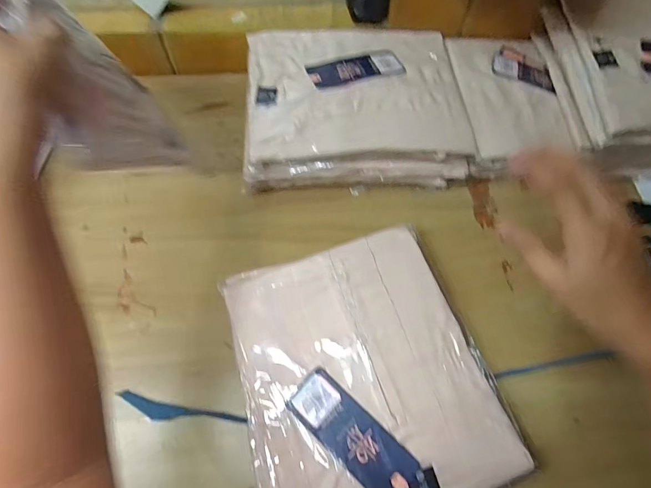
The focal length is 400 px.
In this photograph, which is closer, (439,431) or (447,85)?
(439,431)

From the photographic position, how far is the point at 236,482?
1.250 ft

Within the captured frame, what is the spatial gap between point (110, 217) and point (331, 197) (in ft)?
0.876

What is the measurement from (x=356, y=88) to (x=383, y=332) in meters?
0.282

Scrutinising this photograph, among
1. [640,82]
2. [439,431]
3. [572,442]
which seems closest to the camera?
[439,431]

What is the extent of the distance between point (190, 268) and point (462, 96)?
39.0 centimetres

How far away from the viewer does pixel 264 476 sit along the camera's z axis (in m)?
0.353

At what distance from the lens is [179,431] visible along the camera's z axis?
0.389 metres

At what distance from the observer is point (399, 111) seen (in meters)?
0.469

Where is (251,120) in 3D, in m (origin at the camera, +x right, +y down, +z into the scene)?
(-0.084, -0.139, 0.455)

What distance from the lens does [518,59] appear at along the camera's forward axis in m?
0.538

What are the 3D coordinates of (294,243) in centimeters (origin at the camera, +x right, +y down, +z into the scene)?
(-3.6, 0.0, 46.9)

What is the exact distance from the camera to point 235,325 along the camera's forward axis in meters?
0.397

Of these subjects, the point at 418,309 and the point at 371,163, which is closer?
the point at 418,309

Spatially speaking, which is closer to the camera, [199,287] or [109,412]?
[109,412]

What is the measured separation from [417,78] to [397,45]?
0.209ft

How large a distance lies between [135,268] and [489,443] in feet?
1.319

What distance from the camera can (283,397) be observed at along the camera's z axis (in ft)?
1.187

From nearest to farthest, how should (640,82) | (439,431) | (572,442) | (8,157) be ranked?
(8,157) < (439,431) < (572,442) < (640,82)

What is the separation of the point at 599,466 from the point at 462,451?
0.483 ft

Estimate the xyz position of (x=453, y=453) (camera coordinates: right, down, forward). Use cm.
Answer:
(11.1, 18.1, 34.9)

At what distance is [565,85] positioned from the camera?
501 mm

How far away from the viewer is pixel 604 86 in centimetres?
44.5
